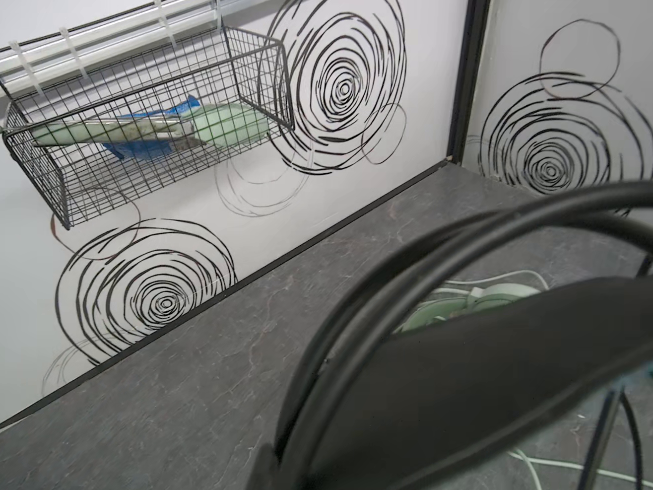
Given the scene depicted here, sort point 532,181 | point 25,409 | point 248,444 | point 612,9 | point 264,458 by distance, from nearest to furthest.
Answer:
1. point 264,458
2. point 248,444
3. point 25,409
4. point 612,9
5. point 532,181

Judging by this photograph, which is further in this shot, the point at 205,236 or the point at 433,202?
the point at 433,202

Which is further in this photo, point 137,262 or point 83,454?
point 137,262

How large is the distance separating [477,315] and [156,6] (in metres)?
0.47

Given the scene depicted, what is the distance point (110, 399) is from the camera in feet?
1.61

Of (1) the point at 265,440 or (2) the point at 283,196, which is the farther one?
(2) the point at 283,196

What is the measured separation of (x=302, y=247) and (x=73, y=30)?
499 mm

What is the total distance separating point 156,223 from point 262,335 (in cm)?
25.6

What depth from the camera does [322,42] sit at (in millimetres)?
576

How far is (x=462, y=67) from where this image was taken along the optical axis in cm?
78.1

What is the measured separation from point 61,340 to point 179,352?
0.21 meters

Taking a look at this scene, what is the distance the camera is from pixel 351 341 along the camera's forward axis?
73 mm

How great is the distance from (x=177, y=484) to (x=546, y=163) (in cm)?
85.9

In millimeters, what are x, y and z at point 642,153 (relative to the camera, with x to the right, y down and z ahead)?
(514, -138, 627)

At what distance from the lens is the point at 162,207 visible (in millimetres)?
536

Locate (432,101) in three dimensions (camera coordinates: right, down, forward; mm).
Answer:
(228, -293, 791)

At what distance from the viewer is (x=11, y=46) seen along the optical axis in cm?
31.5

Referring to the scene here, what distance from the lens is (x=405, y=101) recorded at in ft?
2.44

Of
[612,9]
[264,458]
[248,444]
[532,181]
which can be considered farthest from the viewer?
[532,181]

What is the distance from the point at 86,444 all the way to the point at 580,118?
0.98 meters

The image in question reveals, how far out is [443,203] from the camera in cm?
75.1

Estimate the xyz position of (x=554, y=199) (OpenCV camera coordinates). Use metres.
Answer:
(0.047, -0.009, 0.077)

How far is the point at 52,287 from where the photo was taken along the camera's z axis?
0.48 meters
